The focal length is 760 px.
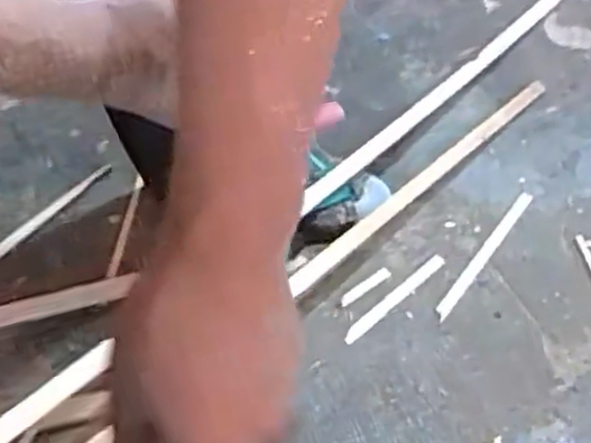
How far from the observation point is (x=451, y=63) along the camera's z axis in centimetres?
103.8

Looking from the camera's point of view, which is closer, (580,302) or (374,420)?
(374,420)

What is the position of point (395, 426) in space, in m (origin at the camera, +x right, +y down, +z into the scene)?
(0.093, 0.191, 0.684)

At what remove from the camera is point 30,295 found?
2.610 ft

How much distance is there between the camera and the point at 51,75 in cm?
37.8

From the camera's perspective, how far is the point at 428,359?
2.390 feet

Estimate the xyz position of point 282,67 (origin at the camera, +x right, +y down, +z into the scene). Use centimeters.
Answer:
(-0.5, -5.6, 29.0)

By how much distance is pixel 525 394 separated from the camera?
70.0 cm

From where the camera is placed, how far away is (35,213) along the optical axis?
86.8 cm

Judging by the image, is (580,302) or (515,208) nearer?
(580,302)

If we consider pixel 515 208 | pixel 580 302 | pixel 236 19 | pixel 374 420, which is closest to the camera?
pixel 236 19

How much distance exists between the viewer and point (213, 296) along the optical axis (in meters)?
0.307

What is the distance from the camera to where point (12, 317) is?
30.46 inches

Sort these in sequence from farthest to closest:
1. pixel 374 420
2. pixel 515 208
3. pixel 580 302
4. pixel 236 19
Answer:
pixel 515 208 > pixel 580 302 > pixel 374 420 > pixel 236 19

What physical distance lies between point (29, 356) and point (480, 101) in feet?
2.064

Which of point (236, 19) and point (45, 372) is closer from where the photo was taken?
point (236, 19)

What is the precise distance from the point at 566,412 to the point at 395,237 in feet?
0.869

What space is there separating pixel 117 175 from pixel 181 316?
24.51 inches

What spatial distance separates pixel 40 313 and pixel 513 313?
1.585 feet

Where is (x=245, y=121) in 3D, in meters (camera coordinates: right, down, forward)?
(-0.019, -0.037, 0.292)

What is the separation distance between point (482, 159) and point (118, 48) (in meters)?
0.616

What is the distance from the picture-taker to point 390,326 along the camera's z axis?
29.88 inches

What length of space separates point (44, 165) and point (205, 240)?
682 millimetres
